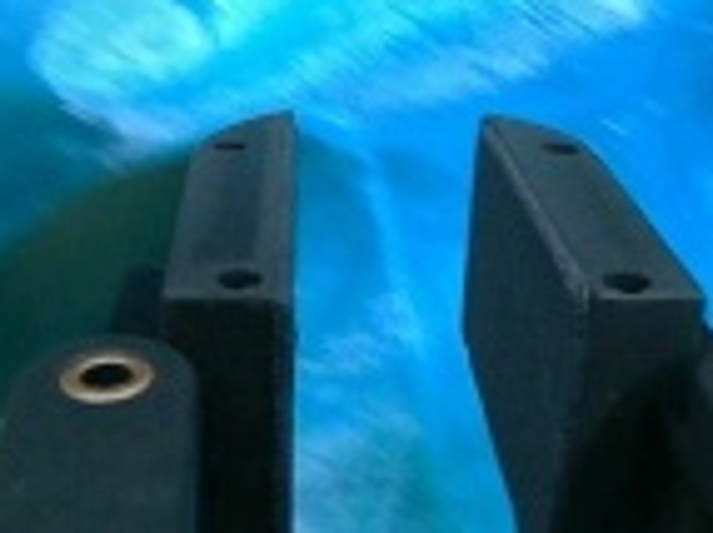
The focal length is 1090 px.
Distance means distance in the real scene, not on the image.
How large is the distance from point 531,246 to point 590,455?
0.057 feet

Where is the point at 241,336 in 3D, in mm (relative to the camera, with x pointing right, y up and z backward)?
(-8, -5, -77)

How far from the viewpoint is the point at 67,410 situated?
0.07 m

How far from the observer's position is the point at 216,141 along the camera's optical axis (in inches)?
4.01

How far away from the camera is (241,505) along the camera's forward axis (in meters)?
0.08

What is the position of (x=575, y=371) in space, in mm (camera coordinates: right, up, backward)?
(15, -7, -79)

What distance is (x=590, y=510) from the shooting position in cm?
8.4

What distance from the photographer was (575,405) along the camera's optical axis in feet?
0.26

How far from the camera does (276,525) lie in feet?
0.27

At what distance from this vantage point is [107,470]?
64mm

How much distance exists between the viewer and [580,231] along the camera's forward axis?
0.09 meters

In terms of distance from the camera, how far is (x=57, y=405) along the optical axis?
2.70 inches

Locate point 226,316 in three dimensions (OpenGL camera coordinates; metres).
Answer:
(-0.009, -0.003, -0.076)

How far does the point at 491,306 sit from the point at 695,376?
0.091 feet
